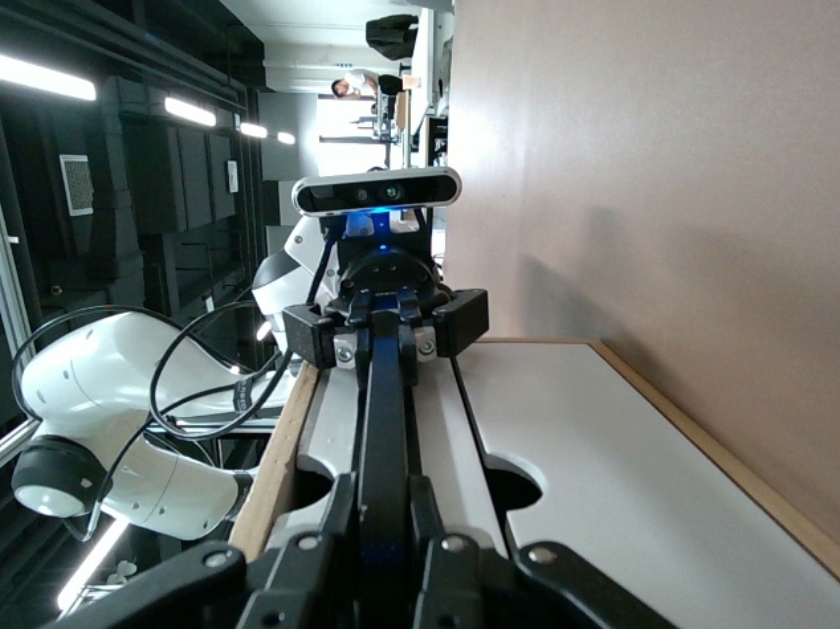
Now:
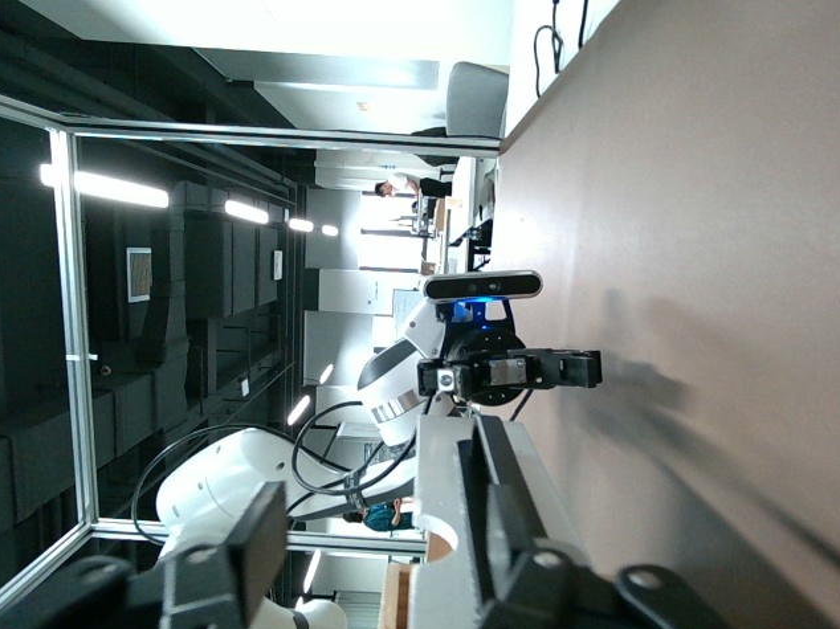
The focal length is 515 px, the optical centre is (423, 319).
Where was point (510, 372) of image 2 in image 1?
moved
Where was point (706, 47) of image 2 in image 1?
out of view
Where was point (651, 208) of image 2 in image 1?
out of view
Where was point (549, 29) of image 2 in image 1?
out of view
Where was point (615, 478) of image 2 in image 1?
[577, 247]
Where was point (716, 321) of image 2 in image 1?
out of view
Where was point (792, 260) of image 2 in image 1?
out of view
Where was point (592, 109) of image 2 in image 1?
out of view
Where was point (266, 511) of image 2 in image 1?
on the gripper
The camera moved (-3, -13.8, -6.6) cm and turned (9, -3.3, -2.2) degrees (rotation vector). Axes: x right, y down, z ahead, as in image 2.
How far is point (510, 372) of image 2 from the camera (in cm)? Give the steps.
Same point in image 1: it moved, so can't triangulate
Depth: about 35.4 cm
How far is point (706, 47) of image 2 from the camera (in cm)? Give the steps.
Same point in image 1: out of view, so can't triangulate
Depth: about 35.9 cm
